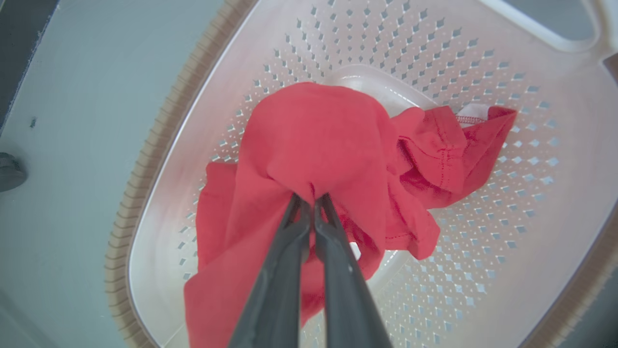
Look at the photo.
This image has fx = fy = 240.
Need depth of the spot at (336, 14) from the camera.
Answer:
Roughly 17 cm from the viewpoint.
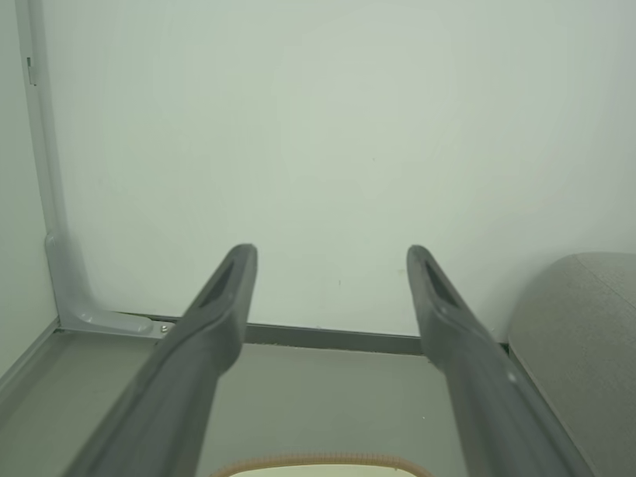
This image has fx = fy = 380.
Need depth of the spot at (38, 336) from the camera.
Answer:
Roughly 64 cm from the viewpoint.
